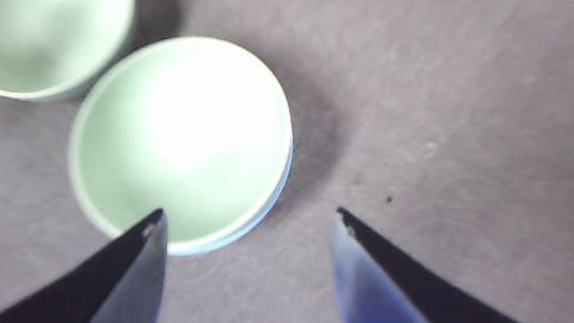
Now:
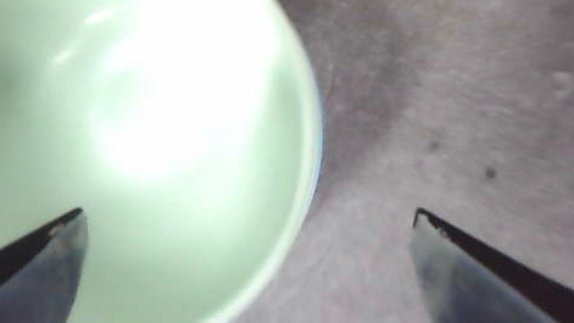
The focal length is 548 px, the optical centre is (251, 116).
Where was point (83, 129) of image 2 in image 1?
[142, 154]
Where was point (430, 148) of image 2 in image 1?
[354, 182]
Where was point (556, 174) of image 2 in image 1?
[426, 201]
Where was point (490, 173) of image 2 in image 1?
[389, 199]
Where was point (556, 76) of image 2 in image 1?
[427, 145]
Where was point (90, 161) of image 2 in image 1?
[145, 173]
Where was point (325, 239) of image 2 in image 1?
[288, 236]
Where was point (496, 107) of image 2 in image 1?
[393, 160]
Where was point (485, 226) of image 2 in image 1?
[385, 230]
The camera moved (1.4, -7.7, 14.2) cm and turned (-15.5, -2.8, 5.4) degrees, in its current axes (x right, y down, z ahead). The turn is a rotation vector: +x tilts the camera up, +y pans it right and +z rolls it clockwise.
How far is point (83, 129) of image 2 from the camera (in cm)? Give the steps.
Match in image 1: (142, 154)
Lens distortion: small
Without the rotation = (142, 154) rotated by (15.5, 2.8, -5.4) degrees = (165, 14)
Parallax in y = 14 - 129 = -115 px
Pixels from centre = 14 - 116 = -102 px
Depth = (focal length * move down - pixels from centre * move ahead) / parallax = (548 * (-7.7) - (-102) * 14.2) / (-115) = (-4219.6 - (-1448.4)) / (-115) = -2771.2 / (-115) = 24.1 cm
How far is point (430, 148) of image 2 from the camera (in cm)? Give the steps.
Match in image 1: (354, 182)
Lens distortion: small
Without the rotation = (354, 182) rotated by (15.5, 2.8, -5.4) degrees = (382, 21)
Parallax in y = 21 - 148 = -127 px
Pixels from centre = 21 - 116 = -95 px
Depth = (focal length * move down - pixels from centre * move ahead) / parallax = (548 * (-7.7) - (-95) * 14.2) / (-127) = (-4219.6 - (-1349)) / (-127) = -2870.6 / (-127) = 22.6 cm
